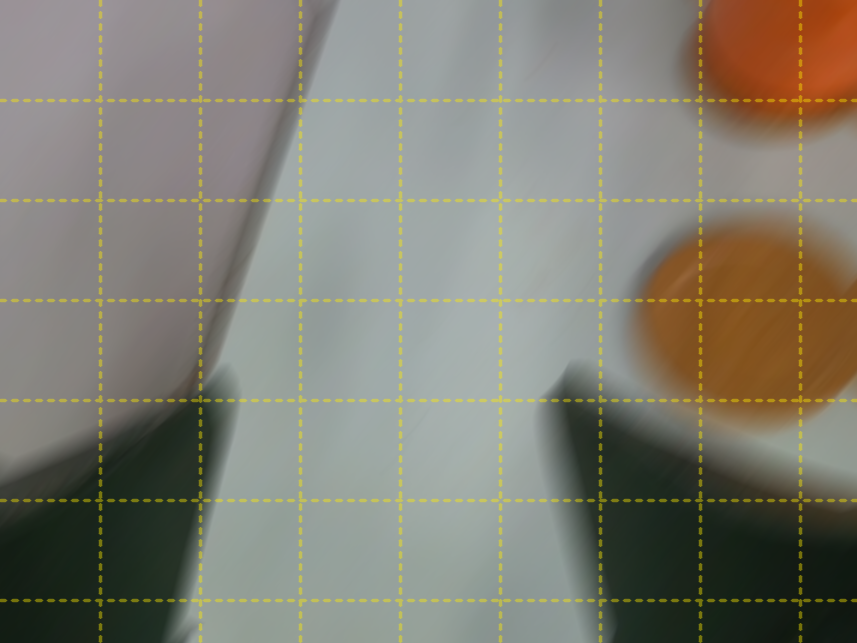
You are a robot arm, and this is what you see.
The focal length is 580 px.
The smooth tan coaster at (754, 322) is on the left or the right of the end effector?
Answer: Right.
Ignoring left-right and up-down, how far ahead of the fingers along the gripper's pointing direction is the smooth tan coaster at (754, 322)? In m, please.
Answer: 0.083 metres.
